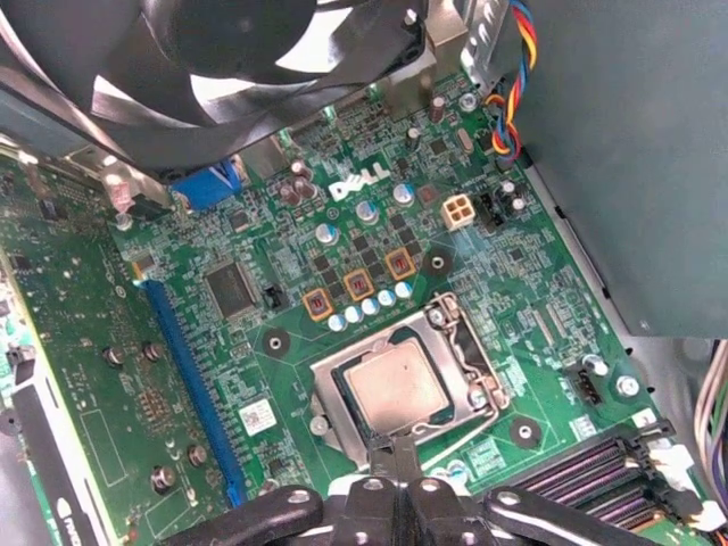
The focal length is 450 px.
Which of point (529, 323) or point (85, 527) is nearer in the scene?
point (85, 527)

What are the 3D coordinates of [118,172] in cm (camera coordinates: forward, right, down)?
(17.5, -9.6, -4.2)

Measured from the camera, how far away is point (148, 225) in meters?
0.20

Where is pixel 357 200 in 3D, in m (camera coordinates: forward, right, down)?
(0.193, -0.003, -0.033)

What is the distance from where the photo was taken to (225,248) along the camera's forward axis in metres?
0.20

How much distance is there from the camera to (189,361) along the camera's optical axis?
0.612 feet

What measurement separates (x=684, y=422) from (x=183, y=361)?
20.6cm

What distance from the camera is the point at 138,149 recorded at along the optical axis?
0.12 m

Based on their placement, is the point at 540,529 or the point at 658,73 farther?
the point at 658,73

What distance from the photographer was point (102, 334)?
14.5cm

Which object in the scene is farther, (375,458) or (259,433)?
(259,433)

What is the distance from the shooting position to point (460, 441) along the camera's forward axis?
7.02 inches

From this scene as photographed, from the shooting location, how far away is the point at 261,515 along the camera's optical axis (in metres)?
0.09

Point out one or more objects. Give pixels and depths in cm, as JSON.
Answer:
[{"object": "cpu", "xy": [395, 388], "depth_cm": 17.7}]

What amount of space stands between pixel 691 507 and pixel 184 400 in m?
0.18

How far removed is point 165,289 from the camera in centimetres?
19.5

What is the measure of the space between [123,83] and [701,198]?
149 millimetres

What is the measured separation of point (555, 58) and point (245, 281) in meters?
0.14
